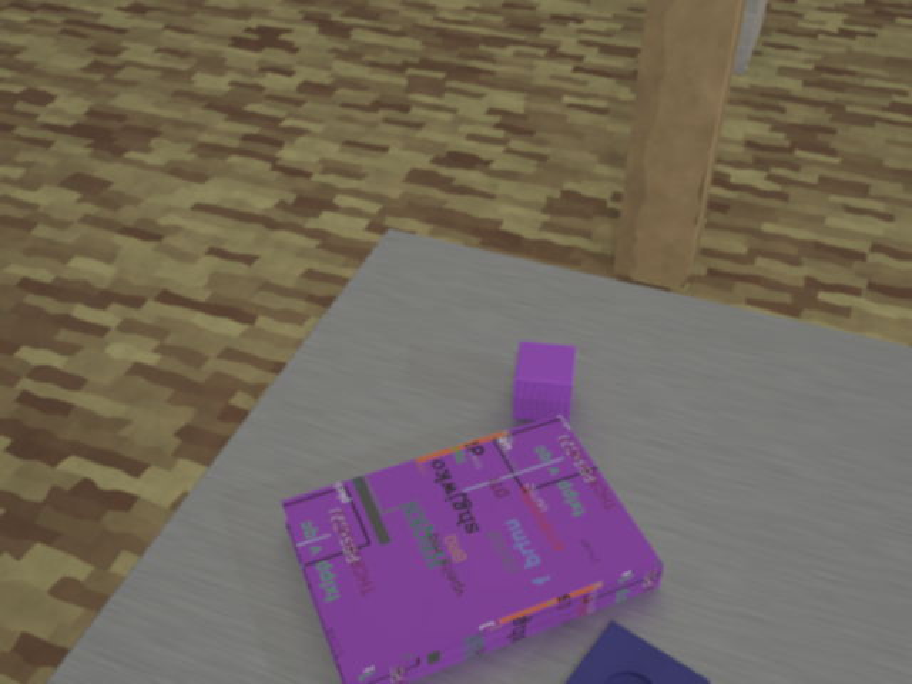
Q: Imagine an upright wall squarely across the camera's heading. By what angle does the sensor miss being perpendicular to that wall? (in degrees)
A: 48°
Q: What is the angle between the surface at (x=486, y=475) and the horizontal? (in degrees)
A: 0°
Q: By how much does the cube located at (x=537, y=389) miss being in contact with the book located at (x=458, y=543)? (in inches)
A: 0.4 inches
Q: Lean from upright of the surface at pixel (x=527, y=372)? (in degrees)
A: 88°
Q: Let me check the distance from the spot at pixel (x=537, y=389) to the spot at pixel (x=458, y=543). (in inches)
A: 5.1 inches
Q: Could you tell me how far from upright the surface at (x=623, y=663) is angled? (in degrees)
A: 90°
